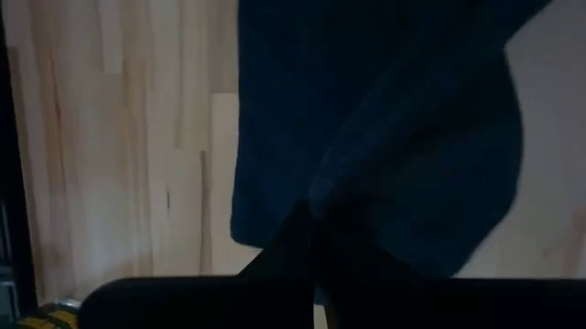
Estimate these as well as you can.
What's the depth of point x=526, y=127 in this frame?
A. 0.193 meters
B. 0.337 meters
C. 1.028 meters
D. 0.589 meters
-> A
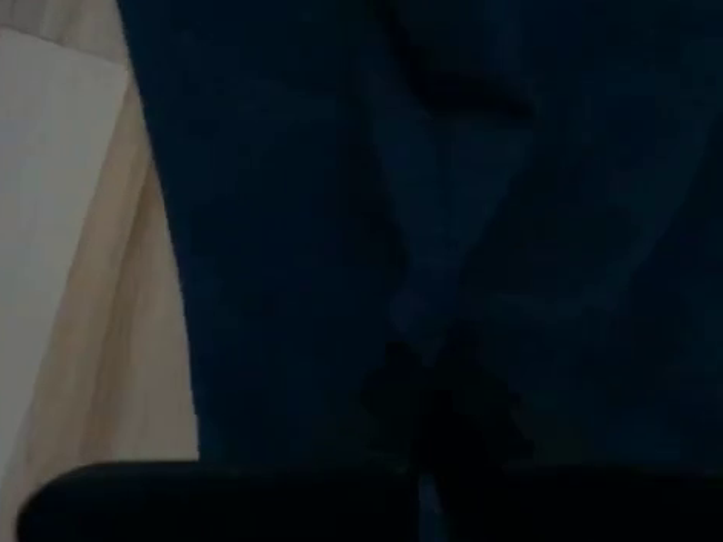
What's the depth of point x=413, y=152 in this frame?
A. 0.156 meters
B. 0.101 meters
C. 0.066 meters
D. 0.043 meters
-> A
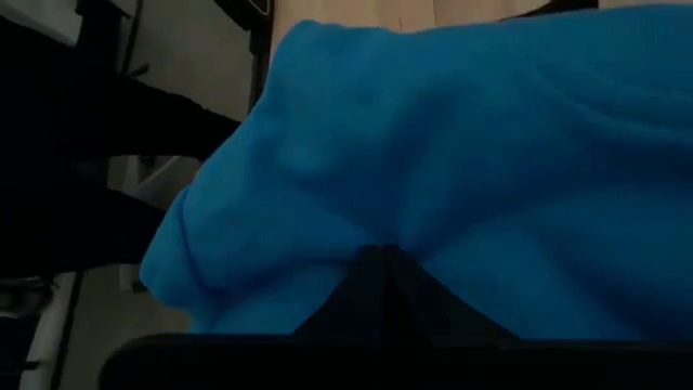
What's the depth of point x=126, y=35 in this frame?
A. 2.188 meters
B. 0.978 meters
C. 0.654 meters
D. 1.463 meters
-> A
